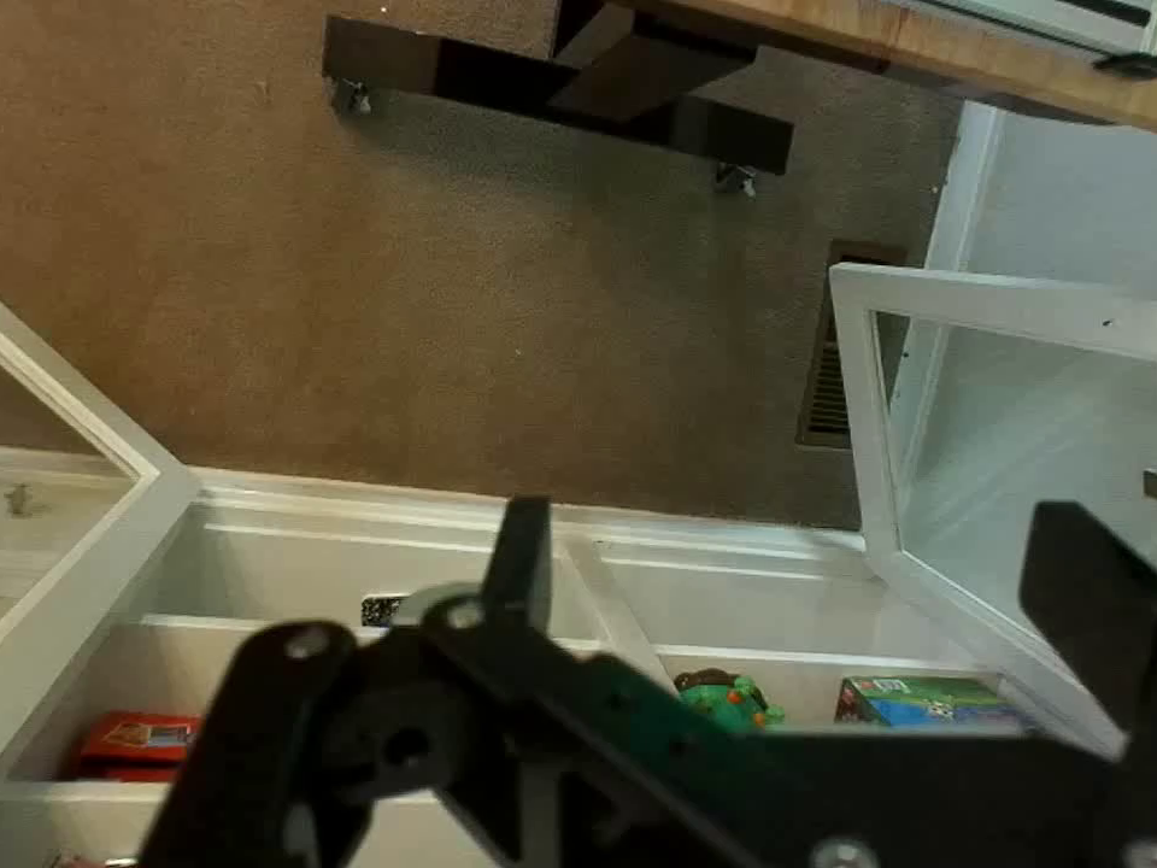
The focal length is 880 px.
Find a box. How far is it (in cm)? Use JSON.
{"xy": [886, 701], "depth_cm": 104.4}
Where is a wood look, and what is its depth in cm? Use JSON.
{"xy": [993, 68], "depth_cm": 63.0}
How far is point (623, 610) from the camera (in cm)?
108.4
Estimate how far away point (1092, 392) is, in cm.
103.8
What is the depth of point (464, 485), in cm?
135.0
